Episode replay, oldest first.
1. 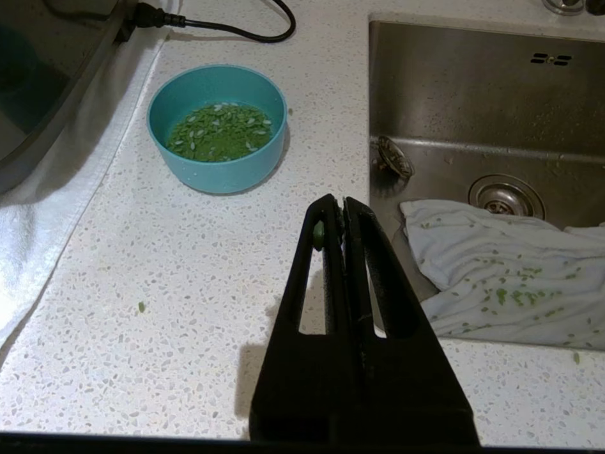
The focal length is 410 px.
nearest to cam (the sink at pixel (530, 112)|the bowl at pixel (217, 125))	The bowl.
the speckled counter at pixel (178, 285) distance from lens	29.0 centimetres.
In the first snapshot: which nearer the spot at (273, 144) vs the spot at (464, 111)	The spot at (273, 144).
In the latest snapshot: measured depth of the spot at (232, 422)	24.6 centimetres.
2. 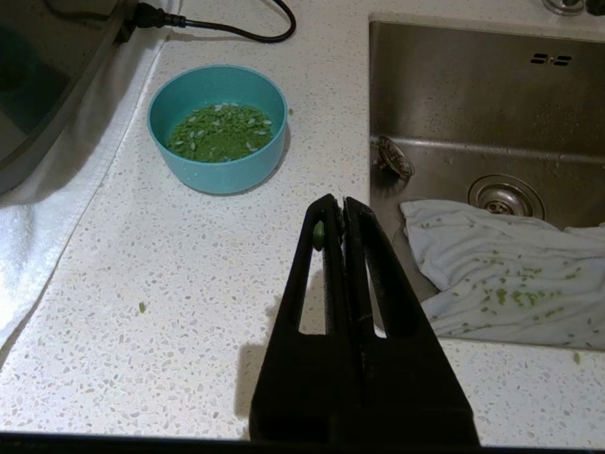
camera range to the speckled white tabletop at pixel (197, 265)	29.9 centimetres.
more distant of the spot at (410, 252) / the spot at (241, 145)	The spot at (410, 252).
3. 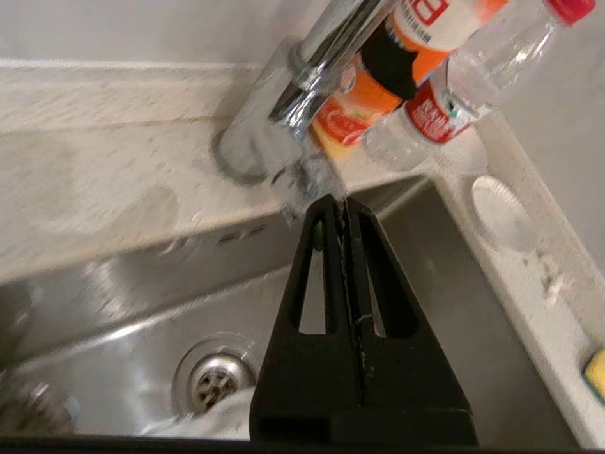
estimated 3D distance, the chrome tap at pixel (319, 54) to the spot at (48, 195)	18.1 centimetres.
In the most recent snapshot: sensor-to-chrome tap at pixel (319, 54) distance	23.5 centimetres.
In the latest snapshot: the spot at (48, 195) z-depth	24.7 centimetres.
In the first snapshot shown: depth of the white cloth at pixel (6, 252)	28.1 centimetres.
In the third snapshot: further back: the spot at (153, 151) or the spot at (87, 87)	The spot at (153, 151).
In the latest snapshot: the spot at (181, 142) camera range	30.3 centimetres.
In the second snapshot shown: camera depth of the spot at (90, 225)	31.1 centimetres.
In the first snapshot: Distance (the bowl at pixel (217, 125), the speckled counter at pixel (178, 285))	14.3 centimetres.
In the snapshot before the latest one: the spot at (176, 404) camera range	25.0 centimetres.
